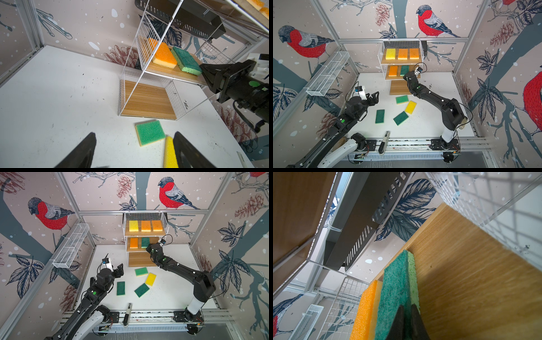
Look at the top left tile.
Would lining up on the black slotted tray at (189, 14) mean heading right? Yes.
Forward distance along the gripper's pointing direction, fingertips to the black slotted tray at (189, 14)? 349 millimeters.
